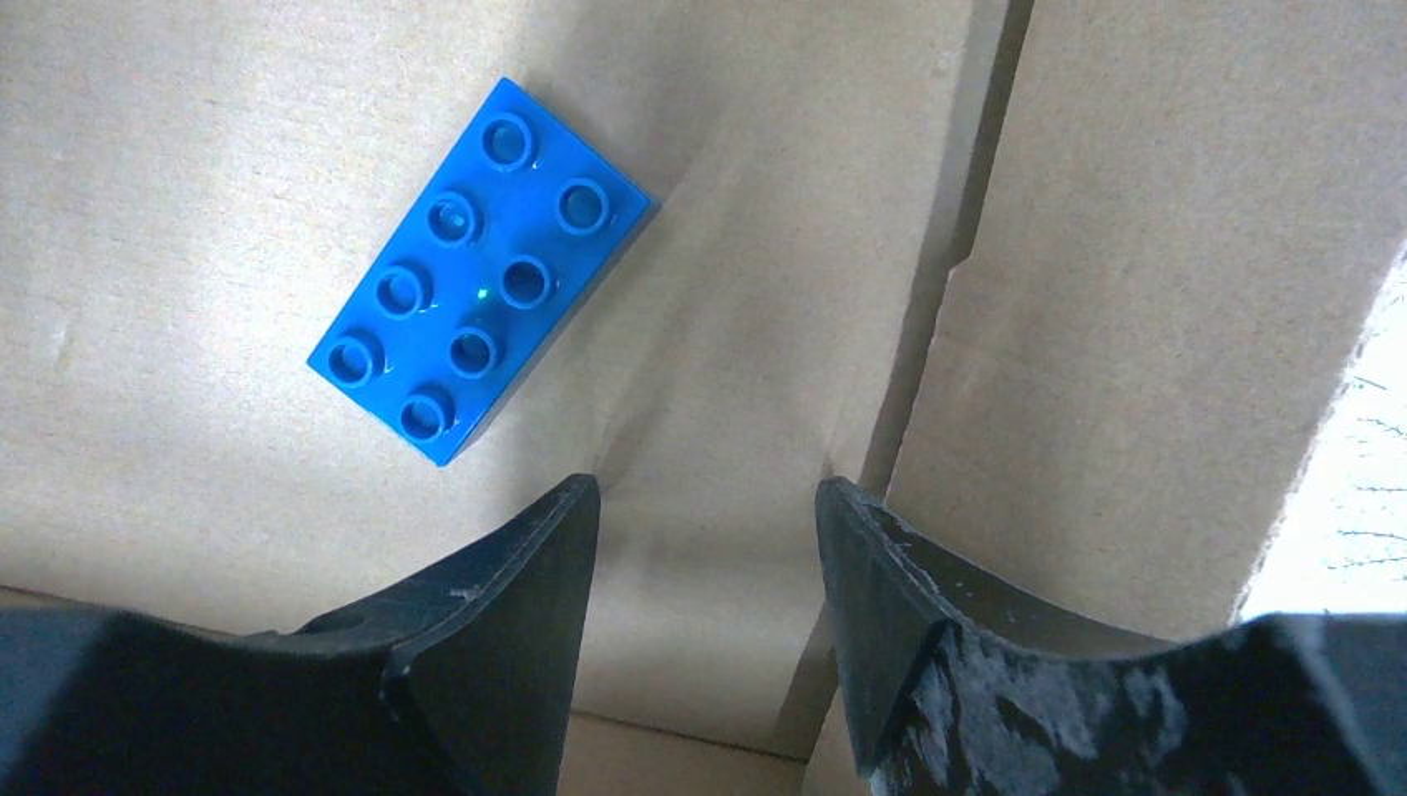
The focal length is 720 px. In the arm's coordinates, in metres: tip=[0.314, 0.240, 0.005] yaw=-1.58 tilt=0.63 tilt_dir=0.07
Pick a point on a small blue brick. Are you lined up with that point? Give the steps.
Small blue brick: at (525, 216)
Where the gripper would land if lowered straight down: (708, 484)
Error right in the image ≈ -0.032 m
Error up in the image ≈ 0.057 m
Image right, in the arm's axes = (cos(yaw), sin(yaw)) = (cos(-1.58), sin(-1.58)) = (-0.009, -1.000)
Image up, in the arm's axes = (-sin(yaw), cos(yaw)) = (1.000, -0.009)
Move = error right × image right + error up × image up = -0.032 × (-0.009, -1.000) + 0.057 × (1.000, -0.009) = (0.057, 0.031) m
Goal = tip + move = (0.314, 0.240) + (0.057, 0.031) = (0.371, 0.271) m
Length of the move = √(0.057² + 0.031²) = 0.065 m
Lined up (within 0.02 m)? 0.065 ≥ 0.02, so no
